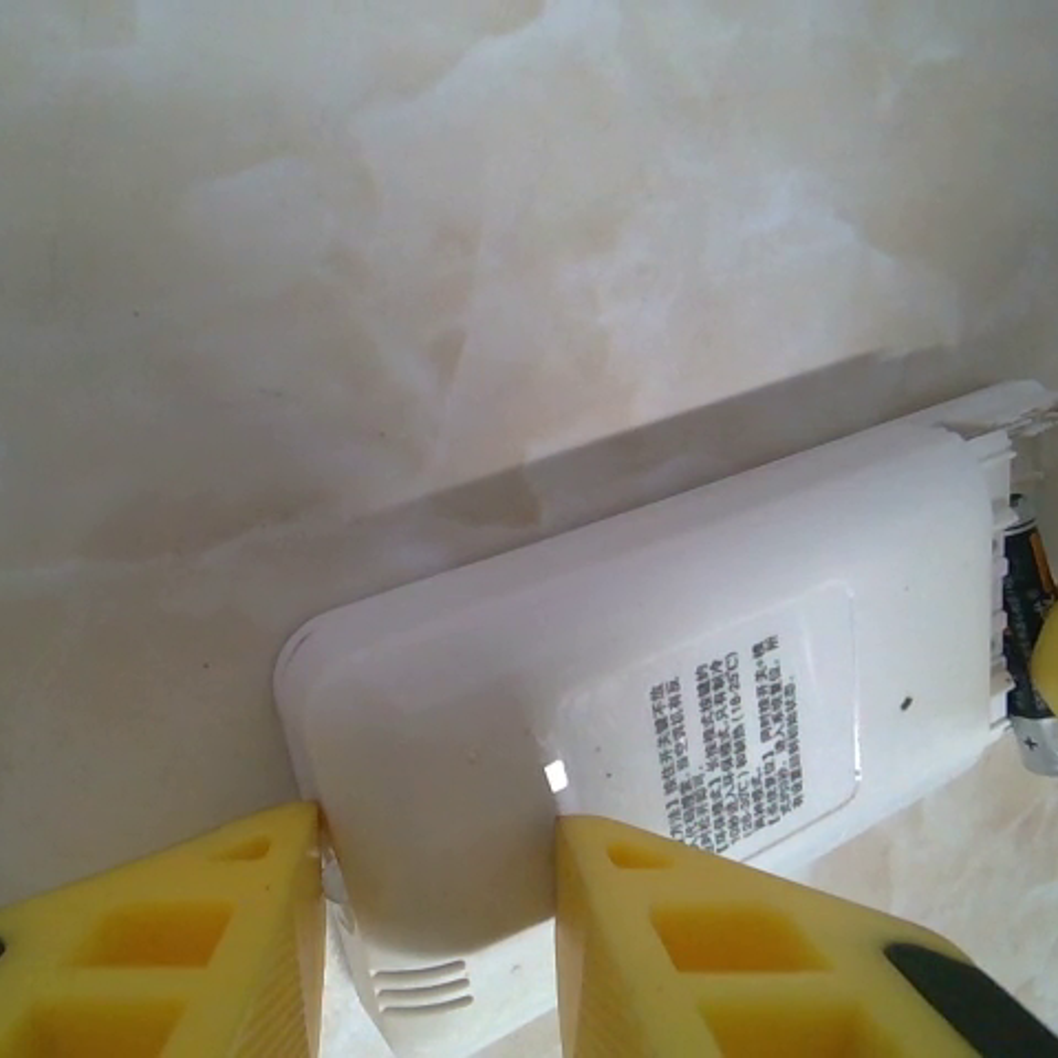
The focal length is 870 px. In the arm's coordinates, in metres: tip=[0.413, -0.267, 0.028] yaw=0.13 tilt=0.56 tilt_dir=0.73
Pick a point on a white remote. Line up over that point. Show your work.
White remote: at (629, 640)
Where the gripper would land: (442, 852)
Gap right in the picture ≈ 0.018 m
Gap up in the picture ≈ 0.024 m
Picture right, in the arm's axes = (cos(yaw), sin(yaw)) = (cos(0.13), sin(0.13)) = (0.992, 0.130)
Picture up, in the arm's axes = (-sin(yaw), cos(yaw)) = (-0.130, 0.992)
Move = gap right × picture right + gap up × picture up = 0.018 × (0.992, 0.130) + 0.024 × (-0.130, 0.992) = (0.015, 0.026) m
Target = tip + move = (0.413, -0.267) + (0.015, 0.026) = (0.428, -0.241) m
Distance to move = √(0.015² + 0.026²) = 0.030 m
Already lined up (within 0.02 m)? 0.030 ≥ 0.02, so no
